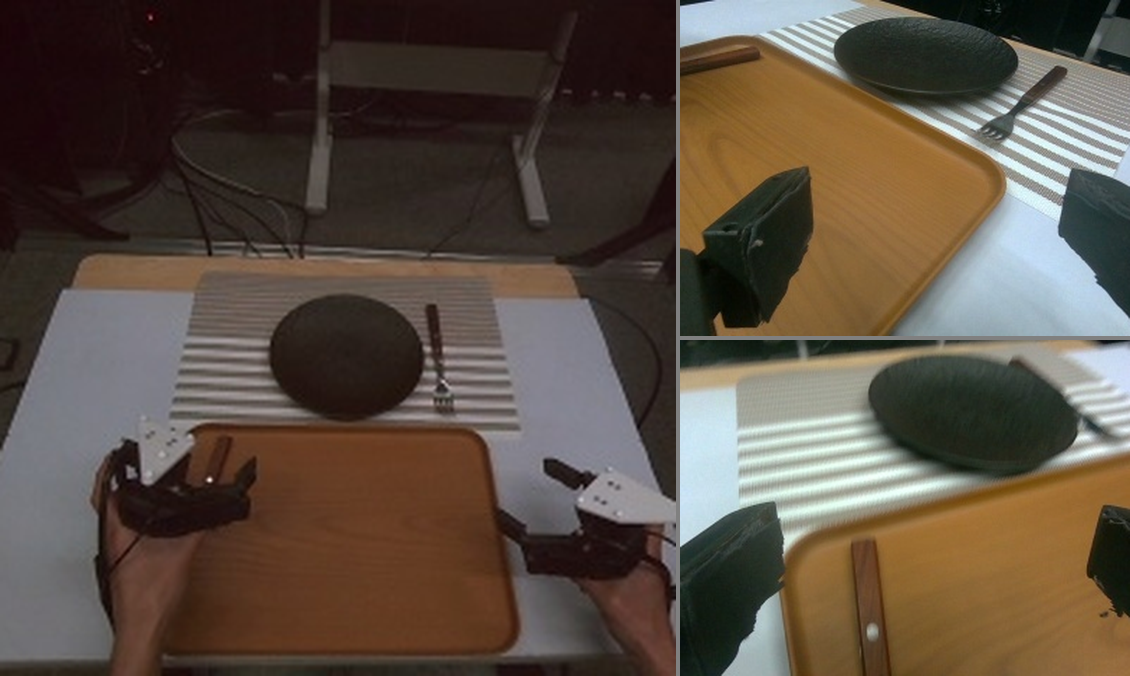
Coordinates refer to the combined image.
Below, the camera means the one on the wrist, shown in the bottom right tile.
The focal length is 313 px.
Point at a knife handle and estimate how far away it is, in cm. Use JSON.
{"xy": [870, 612], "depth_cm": 17.2}
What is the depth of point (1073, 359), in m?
0.458
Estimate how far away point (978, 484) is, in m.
0.262
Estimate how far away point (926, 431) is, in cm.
28.8
